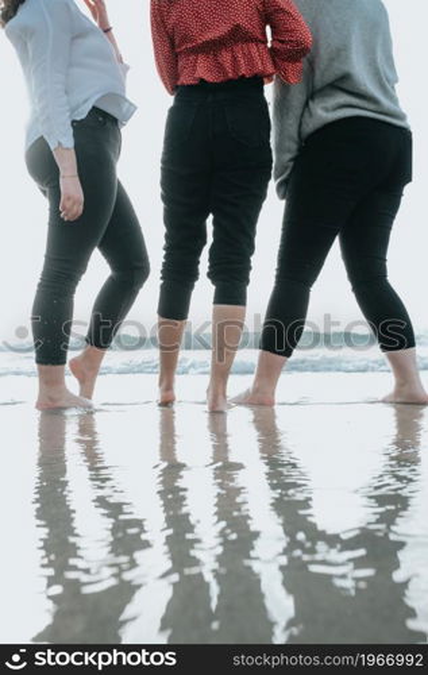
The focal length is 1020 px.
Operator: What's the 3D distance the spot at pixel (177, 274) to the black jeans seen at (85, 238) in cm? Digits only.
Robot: 36
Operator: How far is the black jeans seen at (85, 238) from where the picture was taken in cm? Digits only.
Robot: 344
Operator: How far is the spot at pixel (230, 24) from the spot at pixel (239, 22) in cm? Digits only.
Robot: 3
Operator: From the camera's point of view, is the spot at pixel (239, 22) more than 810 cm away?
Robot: No
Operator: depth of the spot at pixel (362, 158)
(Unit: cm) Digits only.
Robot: 340
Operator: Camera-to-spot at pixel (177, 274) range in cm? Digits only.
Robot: 359
